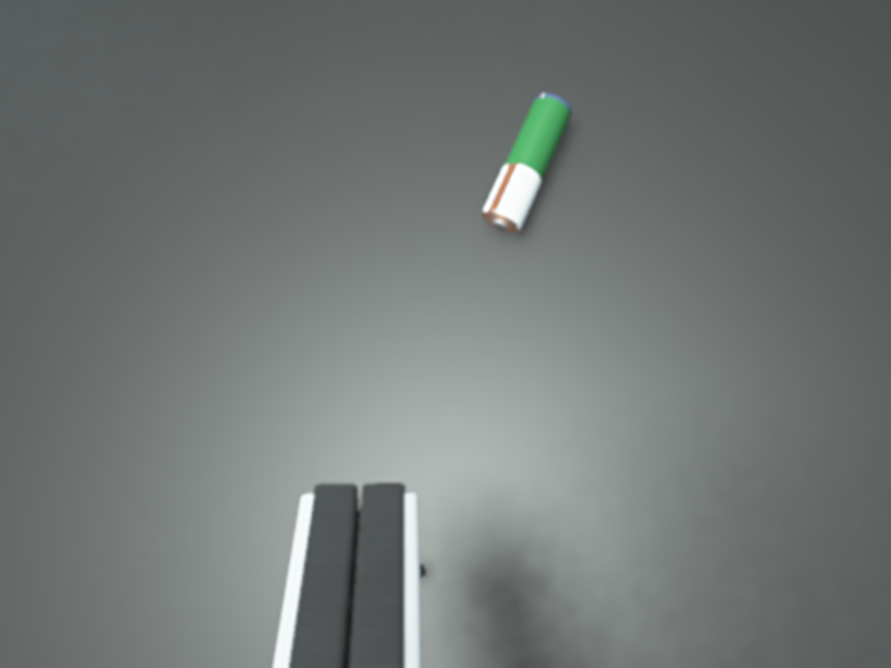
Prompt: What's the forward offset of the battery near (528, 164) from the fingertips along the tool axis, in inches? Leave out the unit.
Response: 5.3

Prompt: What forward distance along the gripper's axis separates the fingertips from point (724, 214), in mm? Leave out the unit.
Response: 120

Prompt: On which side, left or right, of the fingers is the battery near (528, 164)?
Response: right

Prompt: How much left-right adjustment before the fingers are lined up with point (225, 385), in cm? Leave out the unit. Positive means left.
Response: 5.7

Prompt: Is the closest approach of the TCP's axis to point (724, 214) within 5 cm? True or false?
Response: False

